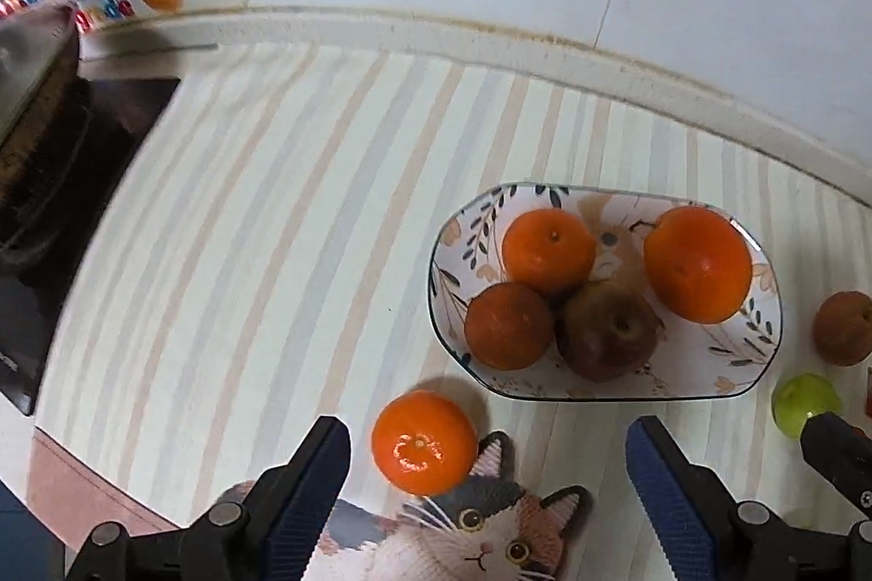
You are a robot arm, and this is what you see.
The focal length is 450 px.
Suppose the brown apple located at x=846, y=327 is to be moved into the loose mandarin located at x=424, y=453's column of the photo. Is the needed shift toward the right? no
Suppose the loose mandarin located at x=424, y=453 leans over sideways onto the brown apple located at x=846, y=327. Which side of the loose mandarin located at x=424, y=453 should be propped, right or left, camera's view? right
